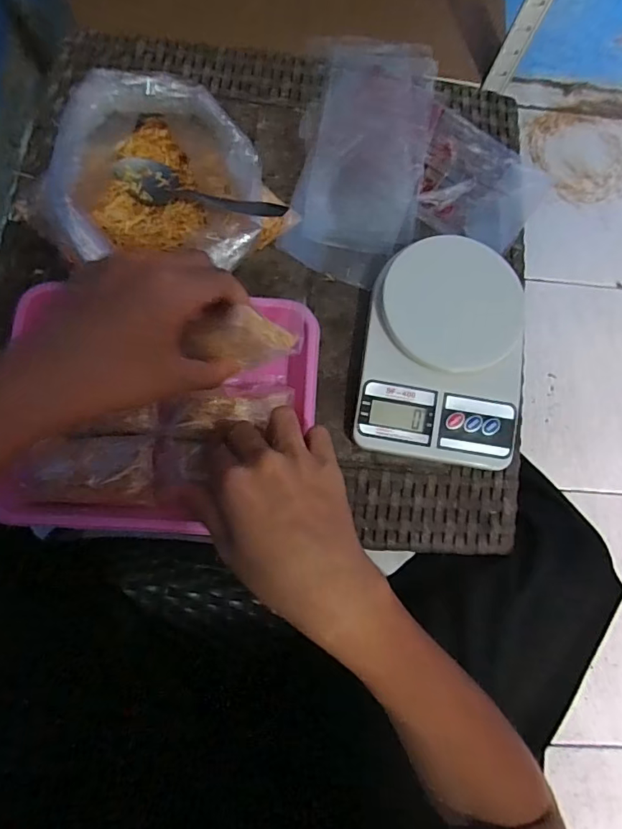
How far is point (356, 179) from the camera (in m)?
0.43
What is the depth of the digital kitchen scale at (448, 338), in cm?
39.5
